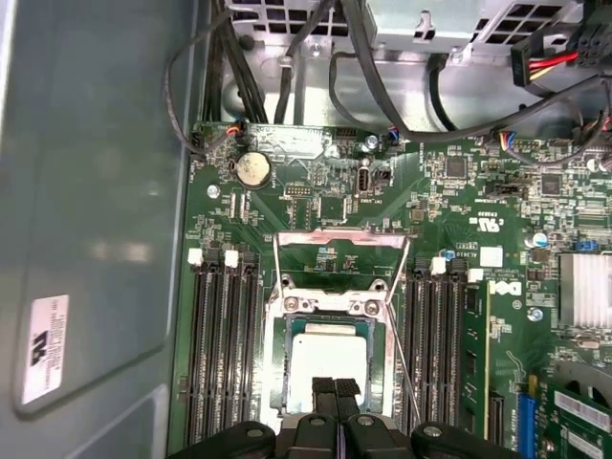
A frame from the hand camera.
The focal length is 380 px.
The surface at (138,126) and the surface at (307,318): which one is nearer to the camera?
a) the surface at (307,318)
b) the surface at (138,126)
b
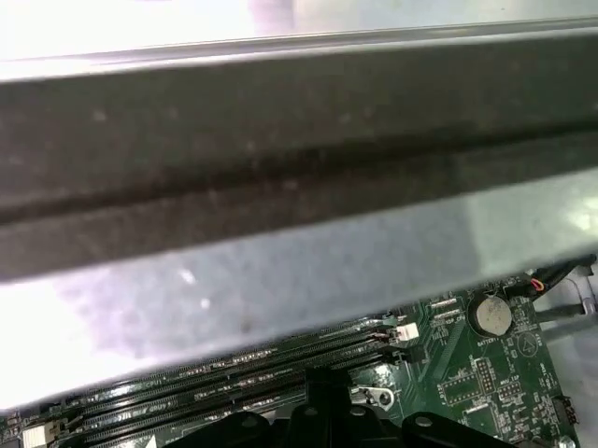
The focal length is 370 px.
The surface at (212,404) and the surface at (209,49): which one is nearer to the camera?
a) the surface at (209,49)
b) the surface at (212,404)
b
